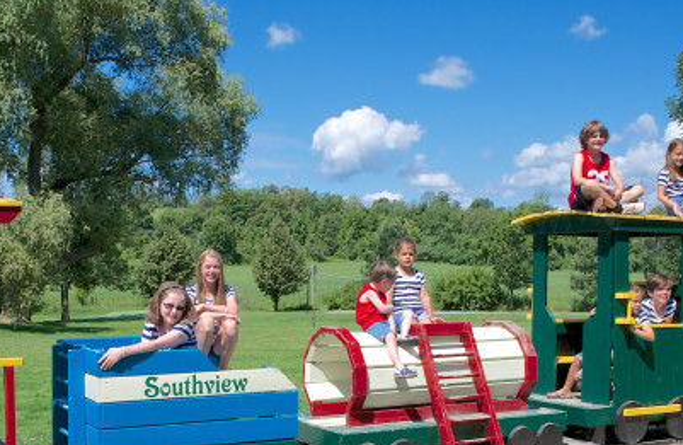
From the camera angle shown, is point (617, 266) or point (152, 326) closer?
point (152, 326)

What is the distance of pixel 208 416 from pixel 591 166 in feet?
16.8

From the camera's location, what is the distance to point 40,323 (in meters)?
32.7

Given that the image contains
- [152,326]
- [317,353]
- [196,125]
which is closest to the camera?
[152,326]

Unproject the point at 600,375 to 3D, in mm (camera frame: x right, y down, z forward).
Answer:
(2675, 1602, 10011)

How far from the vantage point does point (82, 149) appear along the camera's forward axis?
30931 millimetres

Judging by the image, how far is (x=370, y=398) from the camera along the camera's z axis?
8.66 m

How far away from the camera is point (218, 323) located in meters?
7.77

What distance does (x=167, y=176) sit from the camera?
106 feet

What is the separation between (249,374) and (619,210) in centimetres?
467

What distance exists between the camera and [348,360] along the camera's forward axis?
8.95 metres

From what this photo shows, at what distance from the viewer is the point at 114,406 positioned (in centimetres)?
694

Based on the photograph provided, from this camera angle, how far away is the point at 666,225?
10.4 m

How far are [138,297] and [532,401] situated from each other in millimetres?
49282

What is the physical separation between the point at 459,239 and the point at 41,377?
65.9m

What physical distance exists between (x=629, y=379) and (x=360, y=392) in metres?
3.22

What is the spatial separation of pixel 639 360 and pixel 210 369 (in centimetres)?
492

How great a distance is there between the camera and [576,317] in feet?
37.2

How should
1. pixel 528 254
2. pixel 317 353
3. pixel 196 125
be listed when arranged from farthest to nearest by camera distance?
pixel 528 254, pixel 196 125, pixel 317 353

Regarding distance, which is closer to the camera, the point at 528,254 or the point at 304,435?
the point at 304,435

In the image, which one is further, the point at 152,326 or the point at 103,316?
the point at 103,316

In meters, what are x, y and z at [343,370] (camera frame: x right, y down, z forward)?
(0.01, 1.42, 9.04)

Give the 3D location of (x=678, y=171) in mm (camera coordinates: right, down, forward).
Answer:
(3656, -534, 10801)
